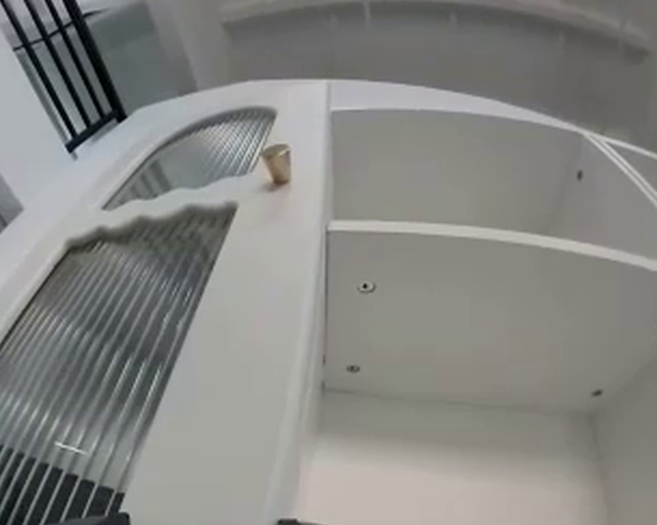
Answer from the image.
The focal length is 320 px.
Seen from the camera, the knob located at x=274, y=164 lies at a depth of 0.194 m.
Seen from the camera, the point at x=162, y=310 lies at a depth of 0.150 m.
Seen from the camera, the point at x=451, y=205 lies at a depth of 0.607 m.
Seen from the camera, the point at x=358, y=328 lies at a depth of 0.337 m.
Seen from the camera, the point at x=113, y=390 lies at a depth of 0.116 m.
Seen from the camera, the point at x=479, y=321 lies at a depth of 0.322 m.
Between the point at x=85, y=364 and the point at x=444, y=424, the one that comes first in depth is the point at x=85, y=364.
